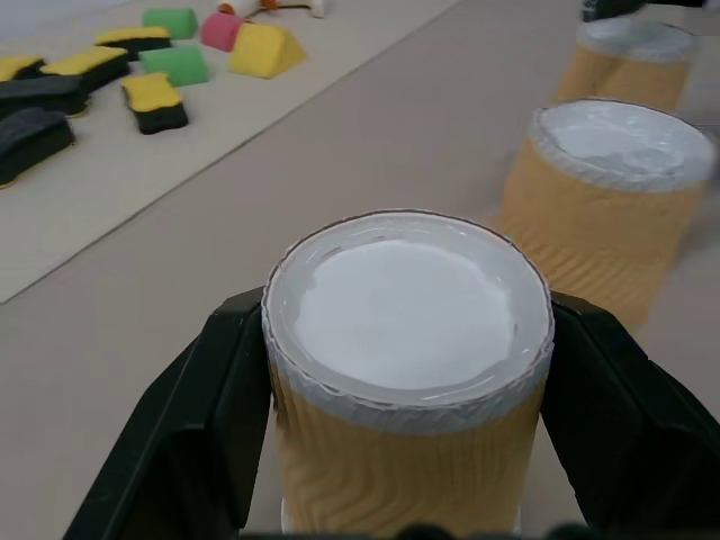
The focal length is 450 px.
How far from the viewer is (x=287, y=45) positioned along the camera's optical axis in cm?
40.4

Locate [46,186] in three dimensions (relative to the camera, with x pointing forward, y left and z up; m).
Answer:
(0.265, 0.189, 0.053)

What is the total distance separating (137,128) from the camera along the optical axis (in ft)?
1.057

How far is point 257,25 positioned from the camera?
407mm

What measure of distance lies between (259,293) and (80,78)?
36.0 cm

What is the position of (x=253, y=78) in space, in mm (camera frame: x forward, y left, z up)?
(397, 96, 177)

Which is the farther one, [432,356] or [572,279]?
[572,279]

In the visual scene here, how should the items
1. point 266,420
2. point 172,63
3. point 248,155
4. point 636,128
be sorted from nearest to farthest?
point 266,420, point 636,128, point 248,155, point 172,63

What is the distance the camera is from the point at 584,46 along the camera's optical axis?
214mm

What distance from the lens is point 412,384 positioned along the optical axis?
68mm

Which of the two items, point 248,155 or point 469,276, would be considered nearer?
point 469,276

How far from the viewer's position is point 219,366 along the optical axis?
0.067 metres

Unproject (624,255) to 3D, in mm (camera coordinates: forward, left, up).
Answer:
(135, -81, 6)

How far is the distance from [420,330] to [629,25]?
22.2 centimetres

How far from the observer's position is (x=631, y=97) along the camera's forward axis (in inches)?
8.22

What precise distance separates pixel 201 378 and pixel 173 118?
11.96 inches

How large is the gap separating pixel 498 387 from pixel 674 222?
9.8 centimetres

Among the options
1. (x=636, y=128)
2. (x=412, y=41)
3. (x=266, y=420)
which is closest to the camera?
(x=266, y=420)

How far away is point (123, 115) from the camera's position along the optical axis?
1.114 feet

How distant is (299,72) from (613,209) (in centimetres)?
34.9

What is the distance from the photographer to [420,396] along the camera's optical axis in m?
0.065

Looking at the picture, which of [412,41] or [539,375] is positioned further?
[412,41]

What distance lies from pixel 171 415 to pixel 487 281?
60 millimetres
